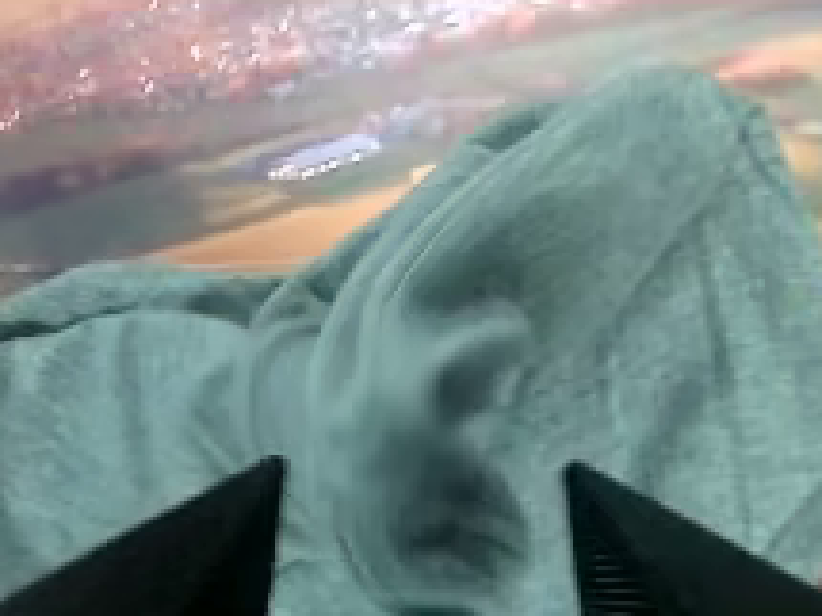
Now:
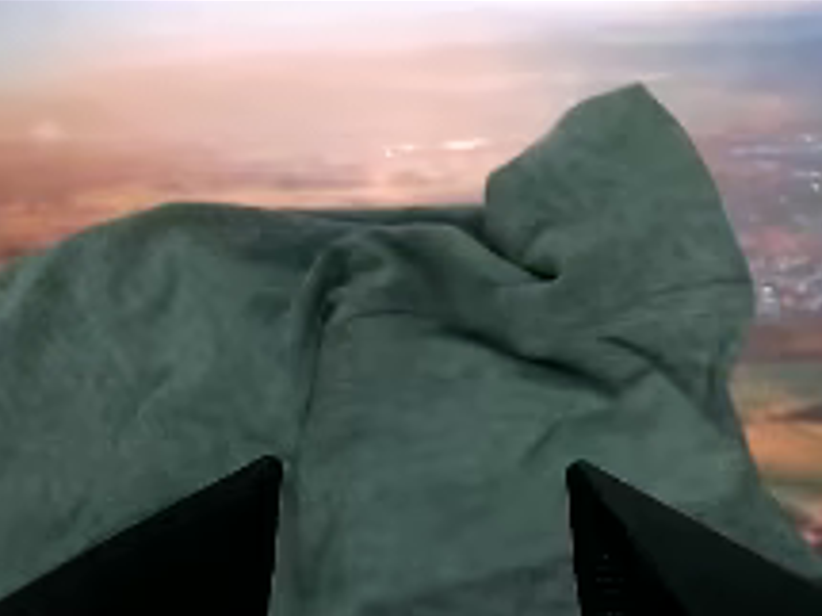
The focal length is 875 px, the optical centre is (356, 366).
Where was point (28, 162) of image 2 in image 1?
out of view
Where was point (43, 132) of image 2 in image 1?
out of view
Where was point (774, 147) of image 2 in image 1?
out of view
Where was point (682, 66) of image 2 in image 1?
out of view
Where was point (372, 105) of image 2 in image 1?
out of view
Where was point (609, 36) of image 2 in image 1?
out of view
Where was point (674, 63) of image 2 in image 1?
out of view
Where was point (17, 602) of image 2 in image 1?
on the gripper
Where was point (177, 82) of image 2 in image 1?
out of view
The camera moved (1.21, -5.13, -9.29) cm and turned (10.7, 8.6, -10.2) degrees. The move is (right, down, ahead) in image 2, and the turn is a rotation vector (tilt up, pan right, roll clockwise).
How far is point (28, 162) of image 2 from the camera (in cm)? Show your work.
Match in image 1: out of view, so can't triangulate
Depth by eye ~ 41.3 cm
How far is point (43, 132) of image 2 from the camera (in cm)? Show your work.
Match in image 1: out of view, so can't triangulate
Depth by eye ~ 41.5 cm
